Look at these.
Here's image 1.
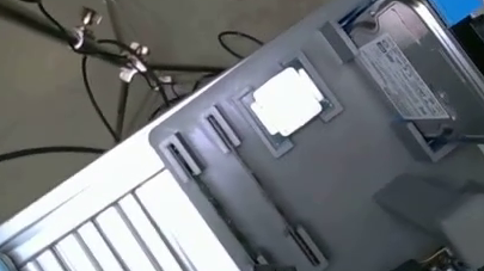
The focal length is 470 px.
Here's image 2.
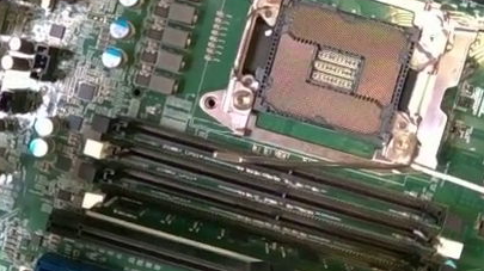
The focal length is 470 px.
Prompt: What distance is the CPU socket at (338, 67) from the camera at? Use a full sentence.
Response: In camera coordinates, the CPU socket at (338, 67) has a depth of 0.202m.

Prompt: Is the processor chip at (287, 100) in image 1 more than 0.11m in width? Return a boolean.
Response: false

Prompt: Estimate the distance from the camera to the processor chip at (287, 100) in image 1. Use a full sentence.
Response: Along the camera's viewing axis, the processor chip at (287, 100) in image 1 is 0.356m out.

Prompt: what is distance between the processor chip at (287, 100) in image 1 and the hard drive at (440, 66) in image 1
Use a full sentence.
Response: The processor chip at (287, 100) in image 1 and the hard drive at (440, 66) in image 1 are 0.133m apart.

